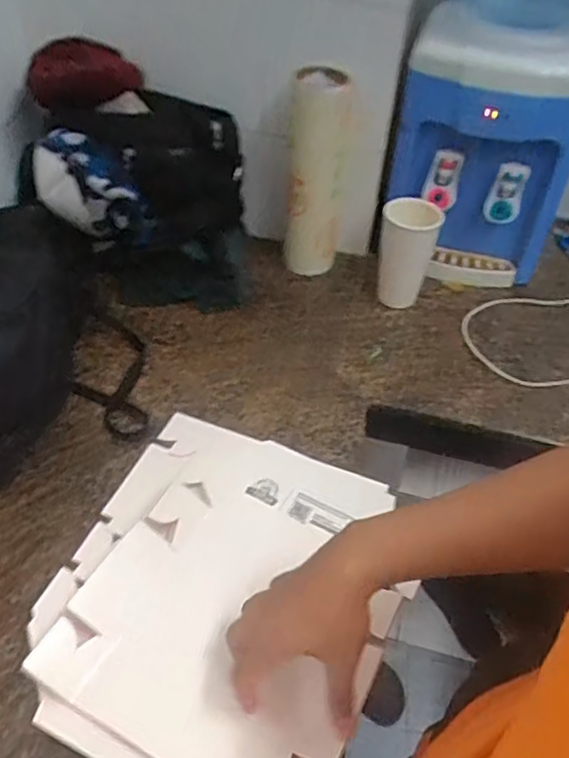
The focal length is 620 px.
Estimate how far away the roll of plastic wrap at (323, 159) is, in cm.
99.2
